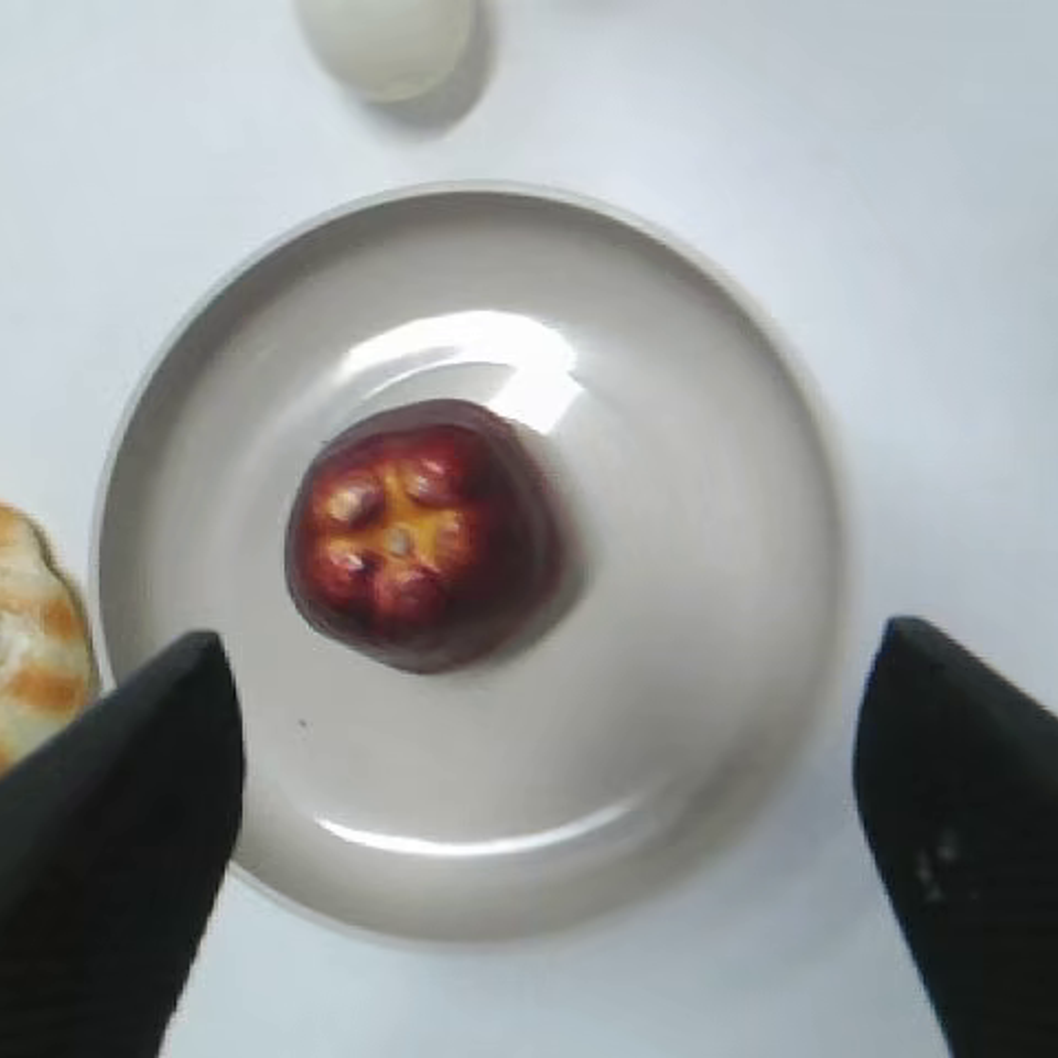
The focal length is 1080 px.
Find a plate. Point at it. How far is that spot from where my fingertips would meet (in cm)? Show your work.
Where the fingertips would meet: pixel (554, 715), depth: about 12.1 cm
Plate: pixel (527, 792), depth: about 30.5 cm
Forward = object depth - fingertip depth = 30.5 - 12.1 = 18.4 cm
Right of the fingertips: about -0.9 cm
Down from the fingertips: about 6.0 cm
Total distance = sqrt(forward^2 + right^2 + down^2) = sqrt(18.4^2 + (-0.9)^2 + 6.0^2) = 19.4 cm
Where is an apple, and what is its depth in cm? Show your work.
Position in the image: (424, 549)
Edges: (304, 617), (535, 463)
Span in pixels = sqrt((535 - 304)^2 + (617 - 463)^2) = 278 px
True span: about 7.5 cm
Depth = focal length * true span / span in pixels = 1080 * 7.5 / 278 = 29.1 cm
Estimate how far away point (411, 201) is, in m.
0.305
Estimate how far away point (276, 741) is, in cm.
31.7
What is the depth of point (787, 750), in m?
0.300
